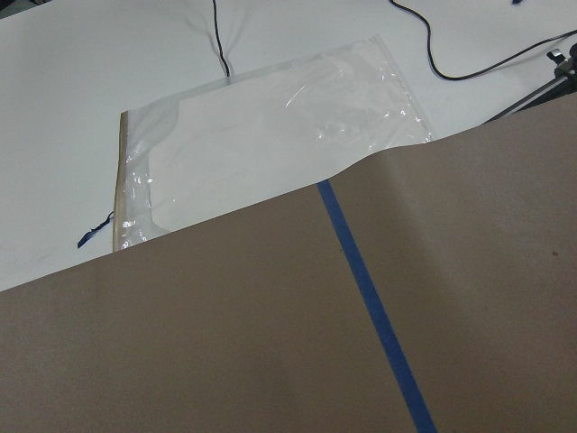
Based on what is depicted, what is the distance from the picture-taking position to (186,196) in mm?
492

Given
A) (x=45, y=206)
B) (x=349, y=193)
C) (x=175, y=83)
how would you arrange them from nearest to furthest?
(x=349, y=193) → (x=45, y=206) → (x=175, y=83)

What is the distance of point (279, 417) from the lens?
10.00 inches

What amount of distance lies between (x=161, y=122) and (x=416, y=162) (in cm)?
37.0

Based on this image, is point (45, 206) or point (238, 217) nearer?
point (238, 217)

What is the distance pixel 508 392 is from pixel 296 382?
0.401 feet

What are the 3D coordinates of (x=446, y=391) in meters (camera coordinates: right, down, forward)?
(0.091, 0.100, 0.243)

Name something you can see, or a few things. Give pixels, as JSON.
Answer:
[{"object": "clear plastic bag", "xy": [271, 135]}, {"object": "black cable", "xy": [217, 38]}]

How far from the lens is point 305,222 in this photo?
0.321 m

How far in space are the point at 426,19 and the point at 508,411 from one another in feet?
1.712

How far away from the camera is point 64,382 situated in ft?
0.963

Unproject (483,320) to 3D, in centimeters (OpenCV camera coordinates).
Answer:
(12.0, 6.3, 25.9)

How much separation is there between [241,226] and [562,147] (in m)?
0.249

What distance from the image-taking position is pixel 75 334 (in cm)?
31.2

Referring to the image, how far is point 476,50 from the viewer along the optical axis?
0.532m

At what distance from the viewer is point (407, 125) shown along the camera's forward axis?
19.23 inches

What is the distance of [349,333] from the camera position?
27.1 cm
